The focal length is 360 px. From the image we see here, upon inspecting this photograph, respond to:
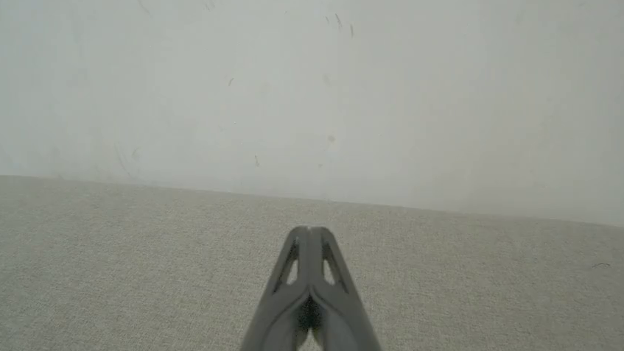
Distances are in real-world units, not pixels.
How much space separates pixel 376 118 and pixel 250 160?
0.22 metres

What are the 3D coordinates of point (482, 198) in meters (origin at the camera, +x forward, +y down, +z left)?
(0.556, 0.036, -0.264)

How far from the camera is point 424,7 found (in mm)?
451

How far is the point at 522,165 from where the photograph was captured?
52.0cm

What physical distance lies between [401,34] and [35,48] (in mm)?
582

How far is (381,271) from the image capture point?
328 mm

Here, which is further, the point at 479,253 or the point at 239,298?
the point at 479,253

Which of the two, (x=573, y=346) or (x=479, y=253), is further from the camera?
(x=479, y=253)

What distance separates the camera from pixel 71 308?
0.28 m

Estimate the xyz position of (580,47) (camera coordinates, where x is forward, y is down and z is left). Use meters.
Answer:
(0.437, -0.156, -0.327)

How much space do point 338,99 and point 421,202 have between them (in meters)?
0.21

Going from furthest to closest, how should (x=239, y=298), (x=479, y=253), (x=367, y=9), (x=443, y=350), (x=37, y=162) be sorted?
(x=37, y=162) → (x=367, y=9) → (x=479, y=253) → (x=239, y=298) → (x=443, y=350)

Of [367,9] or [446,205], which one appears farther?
[446,205]

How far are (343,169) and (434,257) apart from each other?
0.26 m

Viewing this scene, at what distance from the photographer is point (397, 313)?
0.28m

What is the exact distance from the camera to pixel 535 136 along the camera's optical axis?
19.61 inches

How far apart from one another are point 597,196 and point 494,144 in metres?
0.17

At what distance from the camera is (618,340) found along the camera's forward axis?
10.27 inches

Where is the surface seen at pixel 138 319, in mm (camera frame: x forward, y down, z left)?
(270, 110, 132)

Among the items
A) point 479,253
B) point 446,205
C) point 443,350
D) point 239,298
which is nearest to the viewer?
point 443,350

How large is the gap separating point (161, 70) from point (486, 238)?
51.1 centimetres

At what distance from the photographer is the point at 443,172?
549 mm

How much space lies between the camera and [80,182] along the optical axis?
1.746ft
